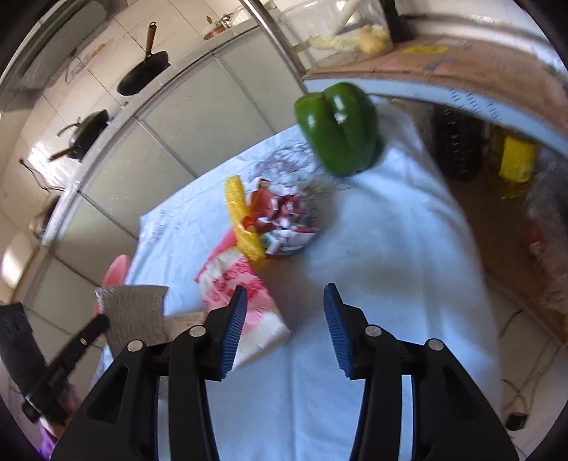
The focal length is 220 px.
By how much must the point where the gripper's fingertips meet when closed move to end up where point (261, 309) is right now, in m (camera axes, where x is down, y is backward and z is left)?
(0.012, -0.006, 0.016)

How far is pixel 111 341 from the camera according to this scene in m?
0.149

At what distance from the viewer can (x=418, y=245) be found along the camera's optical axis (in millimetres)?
131

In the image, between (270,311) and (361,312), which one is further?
(270,311)

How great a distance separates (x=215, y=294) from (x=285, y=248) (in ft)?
0.211

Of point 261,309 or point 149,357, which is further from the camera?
point 261,309

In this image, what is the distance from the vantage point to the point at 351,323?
3.22 inches

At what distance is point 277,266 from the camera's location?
0.624 ft

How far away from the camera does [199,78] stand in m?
0.650

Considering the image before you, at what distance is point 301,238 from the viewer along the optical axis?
6.50 inches

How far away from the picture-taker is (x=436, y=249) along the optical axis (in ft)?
0.393

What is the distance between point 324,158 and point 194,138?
77.7cm

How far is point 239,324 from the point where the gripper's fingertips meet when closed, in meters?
0.039

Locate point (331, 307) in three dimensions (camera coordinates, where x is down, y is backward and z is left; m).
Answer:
(0.036, -0.100, -0.022)

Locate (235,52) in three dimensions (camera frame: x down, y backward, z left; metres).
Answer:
(-0.743, -0.652, 0.205)

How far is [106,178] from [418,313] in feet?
3.280

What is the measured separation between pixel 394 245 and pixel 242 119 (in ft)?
2.918

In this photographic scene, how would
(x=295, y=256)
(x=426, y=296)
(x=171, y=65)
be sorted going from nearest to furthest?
(x=426, y=296) < (x=295, y=256) < (x=171, y=65)

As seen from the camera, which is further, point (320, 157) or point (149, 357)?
point (320, 157)

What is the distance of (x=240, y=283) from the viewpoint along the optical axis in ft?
0.493

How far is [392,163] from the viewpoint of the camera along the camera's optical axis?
17.5 centimetres

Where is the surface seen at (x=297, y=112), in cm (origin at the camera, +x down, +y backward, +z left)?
(-11.0, -17.8, -1.1)

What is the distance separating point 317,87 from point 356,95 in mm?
327

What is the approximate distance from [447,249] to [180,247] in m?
0.323

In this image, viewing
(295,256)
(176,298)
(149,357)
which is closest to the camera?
(149,357)

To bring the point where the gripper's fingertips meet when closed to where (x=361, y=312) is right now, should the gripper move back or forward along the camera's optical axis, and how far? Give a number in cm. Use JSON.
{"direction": "back", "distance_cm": 4.0}

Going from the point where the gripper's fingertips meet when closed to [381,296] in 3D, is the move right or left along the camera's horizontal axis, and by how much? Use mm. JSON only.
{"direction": "right", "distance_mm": 62}
